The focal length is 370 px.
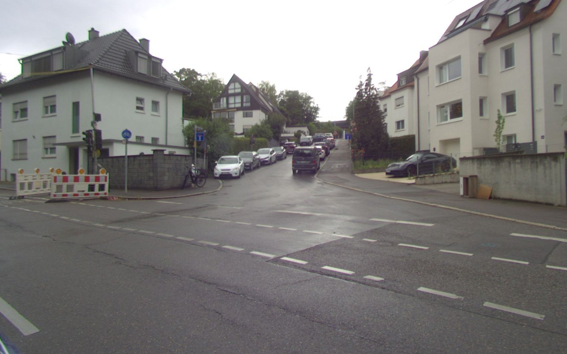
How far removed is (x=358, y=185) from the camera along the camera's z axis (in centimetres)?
1910

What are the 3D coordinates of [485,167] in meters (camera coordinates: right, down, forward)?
(7.33, -0.34, 13.19)

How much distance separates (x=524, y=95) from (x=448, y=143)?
6.52 meters

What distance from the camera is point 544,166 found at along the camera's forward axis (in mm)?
10916

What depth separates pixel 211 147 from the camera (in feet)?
89.9

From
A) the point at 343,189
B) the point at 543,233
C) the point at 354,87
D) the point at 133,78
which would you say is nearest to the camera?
the point at 543,233

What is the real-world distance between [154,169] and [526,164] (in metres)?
15.3

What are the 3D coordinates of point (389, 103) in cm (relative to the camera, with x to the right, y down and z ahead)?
(1422, -966, 4877)

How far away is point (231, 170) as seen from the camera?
24745 mm

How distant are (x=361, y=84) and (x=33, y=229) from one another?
93.1 feet

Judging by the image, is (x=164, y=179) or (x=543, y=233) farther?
(x=164, y=179)

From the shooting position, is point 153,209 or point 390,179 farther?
point 390,179

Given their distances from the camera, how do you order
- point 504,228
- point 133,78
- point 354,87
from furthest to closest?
point 354,87 → point 133,78 → point 504,228

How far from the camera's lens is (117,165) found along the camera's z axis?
64.7 ft

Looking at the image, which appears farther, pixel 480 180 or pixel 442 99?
pixel 442 99

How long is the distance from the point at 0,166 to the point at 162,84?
58.7 feet

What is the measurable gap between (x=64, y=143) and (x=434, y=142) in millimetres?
27618

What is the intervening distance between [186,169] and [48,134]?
15.0 metres

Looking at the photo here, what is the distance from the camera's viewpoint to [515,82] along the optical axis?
2301cm

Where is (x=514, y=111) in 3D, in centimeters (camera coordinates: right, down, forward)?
(1640, -455, 2563)

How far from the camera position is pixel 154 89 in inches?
1142

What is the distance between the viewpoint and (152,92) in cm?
2881

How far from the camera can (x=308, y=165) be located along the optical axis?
27.6 metres
